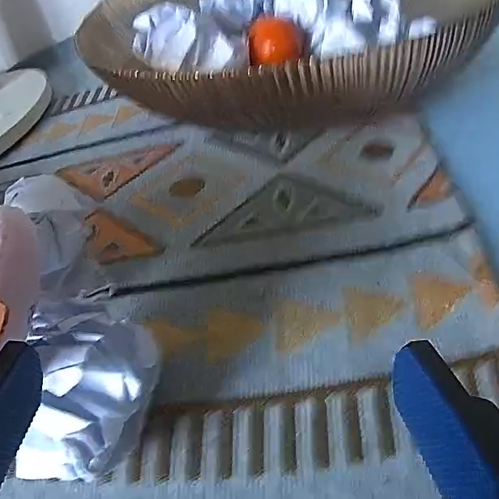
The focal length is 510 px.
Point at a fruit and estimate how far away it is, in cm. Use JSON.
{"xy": [273, 38], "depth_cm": 28.6}
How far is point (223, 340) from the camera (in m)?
0.191
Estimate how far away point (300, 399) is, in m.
0.164
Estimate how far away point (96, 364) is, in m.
0.153
